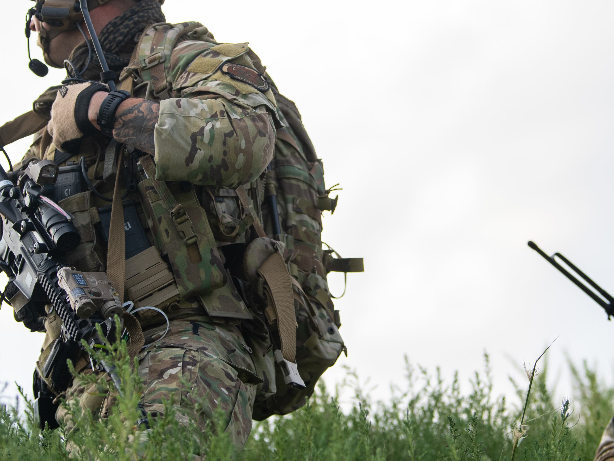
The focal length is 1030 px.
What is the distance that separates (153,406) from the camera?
333 cm

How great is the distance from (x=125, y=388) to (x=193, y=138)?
109cm

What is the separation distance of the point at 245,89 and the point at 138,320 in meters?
0.97

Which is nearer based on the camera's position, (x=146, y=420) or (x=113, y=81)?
(x=146, y=420)

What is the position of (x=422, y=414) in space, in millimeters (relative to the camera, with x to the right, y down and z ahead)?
(623, 989, 5557)

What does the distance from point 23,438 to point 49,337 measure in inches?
31.8

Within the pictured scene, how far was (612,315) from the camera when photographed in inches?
227

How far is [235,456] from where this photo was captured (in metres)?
3.16

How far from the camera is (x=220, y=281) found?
3.86 metres

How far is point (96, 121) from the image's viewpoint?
3.85 metres

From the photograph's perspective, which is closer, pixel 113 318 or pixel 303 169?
pixel 113 318

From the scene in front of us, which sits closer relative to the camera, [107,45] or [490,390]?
[107,45]

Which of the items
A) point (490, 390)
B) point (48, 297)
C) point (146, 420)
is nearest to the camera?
point (146, 420)

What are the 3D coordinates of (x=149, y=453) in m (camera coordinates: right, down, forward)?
(-0.43, 0.60, 2.83)

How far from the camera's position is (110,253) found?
152 inches

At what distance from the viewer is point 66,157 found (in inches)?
162

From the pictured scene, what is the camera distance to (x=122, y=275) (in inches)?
150

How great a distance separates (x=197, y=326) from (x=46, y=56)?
1.57 m

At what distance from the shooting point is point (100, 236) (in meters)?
3.99

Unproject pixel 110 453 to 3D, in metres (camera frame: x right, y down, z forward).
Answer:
(-0.54, 0.61, 2.85)

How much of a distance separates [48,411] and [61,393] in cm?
17

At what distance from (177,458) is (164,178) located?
1.21 meters

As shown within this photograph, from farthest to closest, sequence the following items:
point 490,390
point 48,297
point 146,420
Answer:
1. point 490,390
2. point 48,297
3. point 146,420
